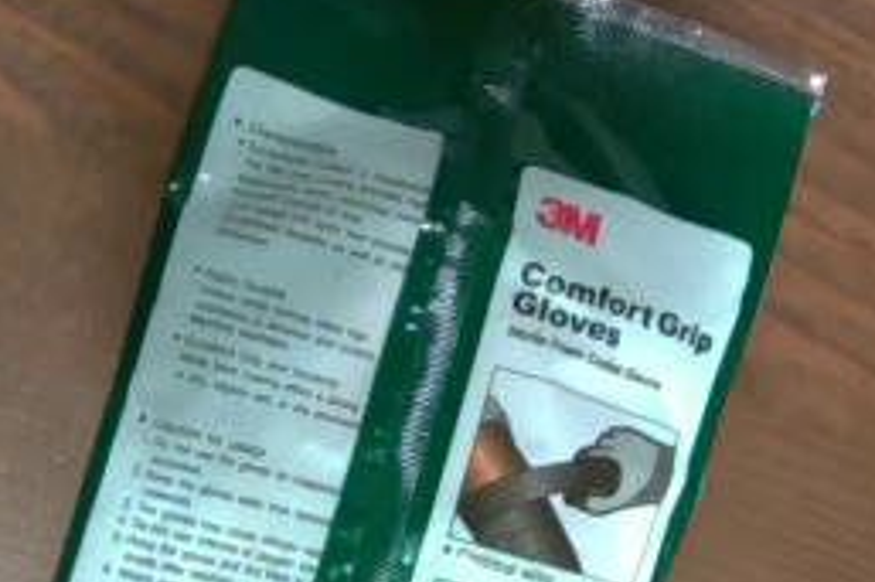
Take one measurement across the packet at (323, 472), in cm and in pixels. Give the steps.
Real span ≈ 13.3 cm
Edges: (108, 409), (666, 574)
Span in pixels = √((666 - 108)² + (574 - 409)²) = 582 px
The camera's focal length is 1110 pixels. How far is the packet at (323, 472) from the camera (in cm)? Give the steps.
Depth = focal length × real span / span in pixels = 1110 × 13.3 / 582 = 25.4 cm
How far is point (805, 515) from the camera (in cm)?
27.4
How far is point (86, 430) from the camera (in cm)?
24.4
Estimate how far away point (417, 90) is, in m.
0.25
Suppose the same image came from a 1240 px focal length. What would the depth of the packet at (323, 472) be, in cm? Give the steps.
Depth = focal length × real span / span in pixels = 1240 × 13.3 / 582 = 28.3 cm
